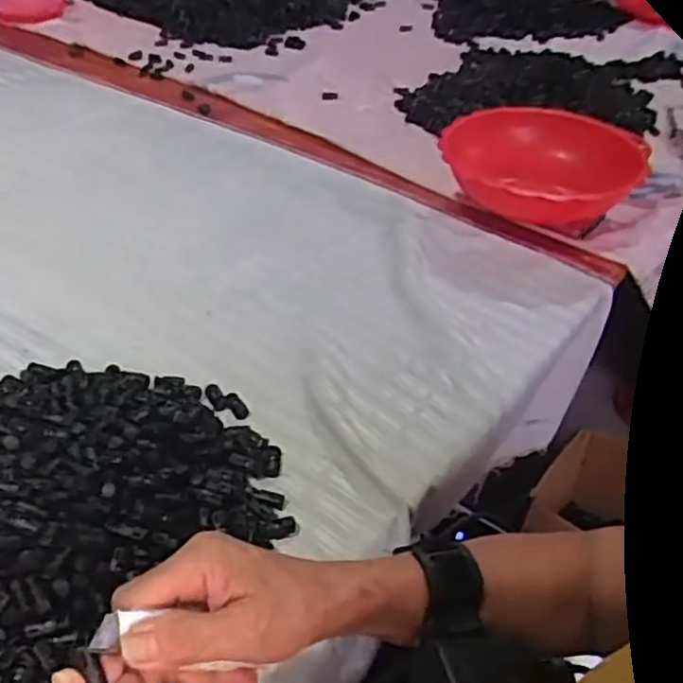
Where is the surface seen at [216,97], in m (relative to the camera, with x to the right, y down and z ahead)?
(-0.207, -0.403, 1.203)

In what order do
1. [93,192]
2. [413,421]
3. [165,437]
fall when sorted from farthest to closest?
[93,192] > [413,421] > [165,437]

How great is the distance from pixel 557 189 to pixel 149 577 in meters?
0.782

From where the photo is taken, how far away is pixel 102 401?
1.991ft

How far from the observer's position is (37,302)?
749mm

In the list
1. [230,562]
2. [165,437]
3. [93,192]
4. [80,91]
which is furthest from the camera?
[80,91]

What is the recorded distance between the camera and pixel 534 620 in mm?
433

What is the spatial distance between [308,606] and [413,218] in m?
0.602

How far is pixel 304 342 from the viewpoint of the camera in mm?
702

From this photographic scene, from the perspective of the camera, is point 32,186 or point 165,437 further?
point 32,186

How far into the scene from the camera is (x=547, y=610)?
43.5cm

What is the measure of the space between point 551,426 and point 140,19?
1.256 meters

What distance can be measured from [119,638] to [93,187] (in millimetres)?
755

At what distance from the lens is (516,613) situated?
0.427m

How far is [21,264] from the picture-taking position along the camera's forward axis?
2.624 ft

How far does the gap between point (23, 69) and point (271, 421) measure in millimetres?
975

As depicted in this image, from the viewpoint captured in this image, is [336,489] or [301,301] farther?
[301,301]

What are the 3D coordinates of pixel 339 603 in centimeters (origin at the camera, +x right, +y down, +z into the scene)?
(-0.1, 13.1, 36.6)

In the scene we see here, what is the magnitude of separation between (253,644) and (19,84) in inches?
46.14

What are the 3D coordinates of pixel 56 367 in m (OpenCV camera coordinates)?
(-0.265, 0.024, 0.676)

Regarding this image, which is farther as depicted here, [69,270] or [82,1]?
[82,1]

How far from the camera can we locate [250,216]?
2.982 feet

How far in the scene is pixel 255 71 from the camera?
1327mm
